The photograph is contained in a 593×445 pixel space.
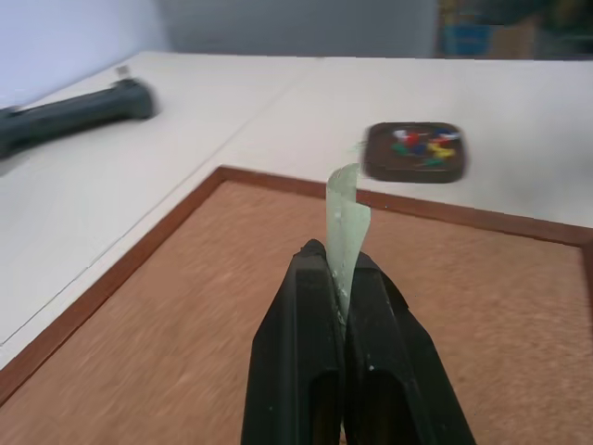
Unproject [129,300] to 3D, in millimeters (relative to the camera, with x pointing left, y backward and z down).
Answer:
(104, -227, 47)

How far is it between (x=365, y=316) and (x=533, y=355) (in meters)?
0.15

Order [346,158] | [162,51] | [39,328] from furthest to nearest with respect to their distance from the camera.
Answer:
[162,51] > [346,158] > [39,328]

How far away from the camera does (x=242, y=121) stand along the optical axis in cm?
44.7

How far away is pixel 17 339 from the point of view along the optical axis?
23.3cm

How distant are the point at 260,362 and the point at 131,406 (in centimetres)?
15.0

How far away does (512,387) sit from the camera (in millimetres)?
162

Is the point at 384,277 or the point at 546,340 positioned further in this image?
the point at 546,340

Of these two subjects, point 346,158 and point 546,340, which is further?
point 346,158

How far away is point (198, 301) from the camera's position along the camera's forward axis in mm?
219

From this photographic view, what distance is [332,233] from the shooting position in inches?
3.33

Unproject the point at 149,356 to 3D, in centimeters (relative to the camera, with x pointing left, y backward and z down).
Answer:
(7.8, -19.4, 7.0)

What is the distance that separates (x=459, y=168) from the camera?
30.3 centimetres

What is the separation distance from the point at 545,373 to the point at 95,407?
212mm

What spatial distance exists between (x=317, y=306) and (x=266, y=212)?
0.707 feet

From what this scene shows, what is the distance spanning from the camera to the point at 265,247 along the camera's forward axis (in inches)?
9.79

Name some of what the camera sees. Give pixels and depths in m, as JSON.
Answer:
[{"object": "maroon tray", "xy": [375, 158], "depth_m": 0.327}, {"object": "note", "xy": [346, 215], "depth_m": 0.086}]

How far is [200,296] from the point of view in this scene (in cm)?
22.3
